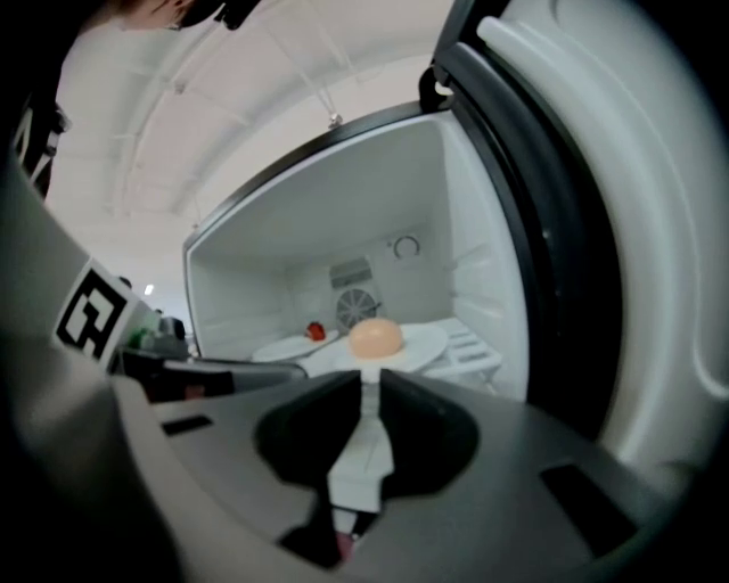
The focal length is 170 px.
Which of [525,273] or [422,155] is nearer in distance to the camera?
[525,273]

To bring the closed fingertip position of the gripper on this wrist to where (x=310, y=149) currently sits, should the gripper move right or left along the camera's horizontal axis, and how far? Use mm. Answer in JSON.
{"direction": "left", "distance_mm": 42}

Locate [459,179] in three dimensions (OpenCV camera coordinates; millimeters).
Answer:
(71, -84, 110)

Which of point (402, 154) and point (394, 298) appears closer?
point (402, 154)

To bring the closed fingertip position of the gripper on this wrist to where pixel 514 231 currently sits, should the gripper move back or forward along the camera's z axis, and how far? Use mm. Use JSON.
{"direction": "back", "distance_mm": 30}

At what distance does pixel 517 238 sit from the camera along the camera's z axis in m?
0.075

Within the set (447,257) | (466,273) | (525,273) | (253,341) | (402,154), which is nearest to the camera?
(525,273)

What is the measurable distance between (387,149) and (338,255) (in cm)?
23.9

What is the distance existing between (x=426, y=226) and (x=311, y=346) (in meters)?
0.283

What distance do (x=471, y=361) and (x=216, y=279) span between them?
1.182 feet

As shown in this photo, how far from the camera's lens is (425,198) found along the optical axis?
20.1 centimetres

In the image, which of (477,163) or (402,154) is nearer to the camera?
(477,163)

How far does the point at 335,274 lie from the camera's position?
1.132ft

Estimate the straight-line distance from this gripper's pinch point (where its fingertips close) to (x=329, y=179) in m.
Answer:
0.164

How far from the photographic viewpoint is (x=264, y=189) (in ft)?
0.449

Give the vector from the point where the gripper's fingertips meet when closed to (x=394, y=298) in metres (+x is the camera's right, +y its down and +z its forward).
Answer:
(0.056, -0.033, 0.205)

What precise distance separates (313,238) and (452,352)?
0.830 ft

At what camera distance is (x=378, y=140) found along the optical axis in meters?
0.111

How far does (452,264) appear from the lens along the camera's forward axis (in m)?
0.201

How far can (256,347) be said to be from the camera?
27.6 cm

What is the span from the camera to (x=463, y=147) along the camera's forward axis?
0.293 ft

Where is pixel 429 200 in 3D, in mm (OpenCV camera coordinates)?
(83, -116, 207)

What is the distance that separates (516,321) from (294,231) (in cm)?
26.7

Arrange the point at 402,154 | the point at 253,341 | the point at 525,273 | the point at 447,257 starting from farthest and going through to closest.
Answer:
1. the point at 253,341
2. the point at 447,257
3. the point at 402,154
4. the point at 525,273

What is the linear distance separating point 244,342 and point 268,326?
0.064 m

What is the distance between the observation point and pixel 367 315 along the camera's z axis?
318 mm

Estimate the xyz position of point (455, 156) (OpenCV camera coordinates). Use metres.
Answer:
(0.066, -0.099, 0.102)
